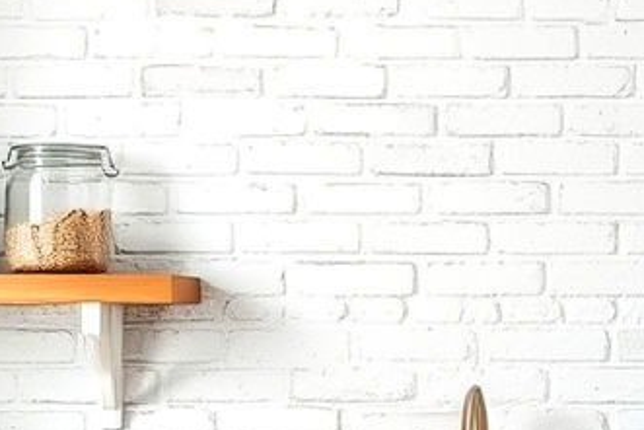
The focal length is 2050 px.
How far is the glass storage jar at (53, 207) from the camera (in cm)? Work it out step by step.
Edges: (60, 142), (60, 272)
Real size ≈ 22.6 cm
Size in the image = 272 - 142 = 130 px
Distance = focal length * real size / size in the image = 2050 * 22.6 / 130 = 356.4 cm
